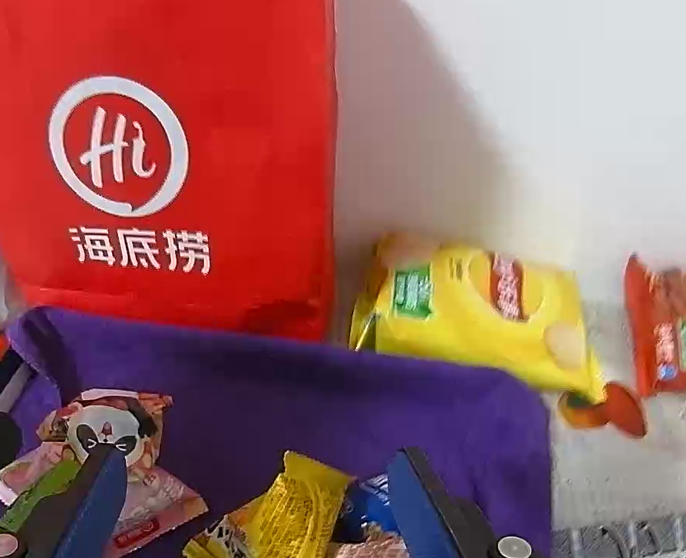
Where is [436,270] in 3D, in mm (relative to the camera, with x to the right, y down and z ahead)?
(65, -7, 328)

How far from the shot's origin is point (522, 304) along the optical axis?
0.321 metres

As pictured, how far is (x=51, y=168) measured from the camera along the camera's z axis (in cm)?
23.0

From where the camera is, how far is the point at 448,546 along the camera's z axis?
75 mm

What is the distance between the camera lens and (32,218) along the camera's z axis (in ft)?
0.829

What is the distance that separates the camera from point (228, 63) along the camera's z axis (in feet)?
0.632

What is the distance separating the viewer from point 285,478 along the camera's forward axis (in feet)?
0.570

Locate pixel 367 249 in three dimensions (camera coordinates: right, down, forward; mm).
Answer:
(20, -24, 385)

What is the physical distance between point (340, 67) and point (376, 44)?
30 millimetres

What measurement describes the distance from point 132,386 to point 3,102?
19.7cm

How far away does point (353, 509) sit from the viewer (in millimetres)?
218

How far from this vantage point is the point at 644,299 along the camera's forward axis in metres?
0.347

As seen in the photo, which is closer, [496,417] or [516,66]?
[496,417]

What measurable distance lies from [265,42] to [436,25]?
150 millimetres

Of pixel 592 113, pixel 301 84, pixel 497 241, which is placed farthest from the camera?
pixel 497 241

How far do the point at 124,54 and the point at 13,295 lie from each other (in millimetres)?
235

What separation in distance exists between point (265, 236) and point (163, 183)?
2.45 inches

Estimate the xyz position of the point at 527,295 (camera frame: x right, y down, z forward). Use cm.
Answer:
(13.5, 0.9, 32.8)

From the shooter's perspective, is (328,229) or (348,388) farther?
(348,388)

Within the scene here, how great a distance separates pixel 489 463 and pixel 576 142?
0.241m

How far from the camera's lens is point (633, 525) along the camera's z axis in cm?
22.0

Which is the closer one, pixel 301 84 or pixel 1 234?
pixel 301 84

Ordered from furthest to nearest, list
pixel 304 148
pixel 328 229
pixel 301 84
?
pixel 328 229, pixel 304 148, pixel 301 84
